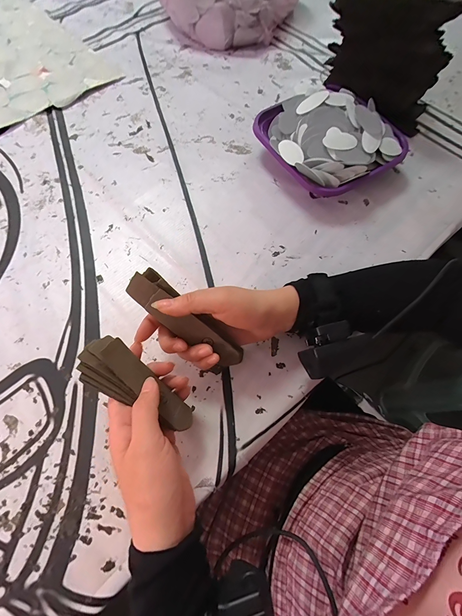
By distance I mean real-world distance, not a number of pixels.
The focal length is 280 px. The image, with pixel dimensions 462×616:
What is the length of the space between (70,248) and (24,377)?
167mm

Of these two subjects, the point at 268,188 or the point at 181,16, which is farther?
the point at 181,16

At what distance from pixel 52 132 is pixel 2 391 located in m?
0.394

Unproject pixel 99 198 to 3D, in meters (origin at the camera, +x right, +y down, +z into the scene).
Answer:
(-0.186, -0.156, 0.398)

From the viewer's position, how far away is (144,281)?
25.6cm

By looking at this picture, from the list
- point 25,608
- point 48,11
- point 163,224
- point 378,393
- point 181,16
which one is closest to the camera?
point 25,608

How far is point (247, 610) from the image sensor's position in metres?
0.183

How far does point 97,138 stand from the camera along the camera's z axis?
17.40 inches

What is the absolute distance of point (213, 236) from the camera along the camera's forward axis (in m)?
0.379

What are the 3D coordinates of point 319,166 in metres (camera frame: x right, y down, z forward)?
(0.117, -0.188, 0.372)

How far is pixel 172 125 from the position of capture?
0.462 m

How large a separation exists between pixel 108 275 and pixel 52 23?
60.4cm

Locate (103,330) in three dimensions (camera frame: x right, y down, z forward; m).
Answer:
(-0.147, 0.026, 0.324)

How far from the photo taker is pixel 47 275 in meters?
0.349

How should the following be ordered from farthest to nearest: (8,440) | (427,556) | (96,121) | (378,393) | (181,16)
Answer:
(378,393)
(181,16)
(96,121)
(8,440)
(427,556)

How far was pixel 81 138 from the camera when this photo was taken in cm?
44.0

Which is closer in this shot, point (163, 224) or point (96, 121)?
point (163, 224)

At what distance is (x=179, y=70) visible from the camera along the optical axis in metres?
0.513

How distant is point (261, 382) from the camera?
309 millimetres

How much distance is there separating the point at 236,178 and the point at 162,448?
14.71 inches

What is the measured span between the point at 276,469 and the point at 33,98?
68.3 centimetres

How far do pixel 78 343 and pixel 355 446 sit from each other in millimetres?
380

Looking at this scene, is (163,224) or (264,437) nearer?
(264,437)
